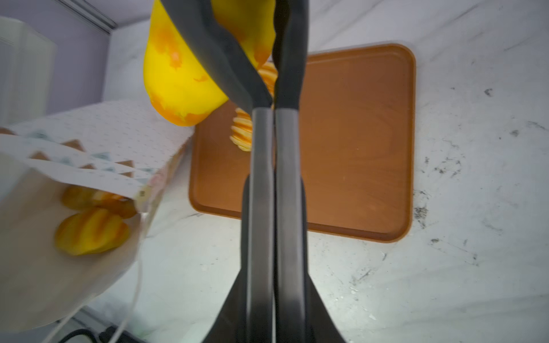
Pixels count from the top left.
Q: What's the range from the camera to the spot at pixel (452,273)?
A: 24.6 centimetres.
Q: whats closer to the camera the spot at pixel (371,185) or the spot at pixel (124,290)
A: The spot at pixel (371,185).
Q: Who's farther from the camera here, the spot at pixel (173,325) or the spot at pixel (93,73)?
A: The spot at pixel (93,73).
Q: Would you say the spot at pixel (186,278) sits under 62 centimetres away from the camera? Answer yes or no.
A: Yes.
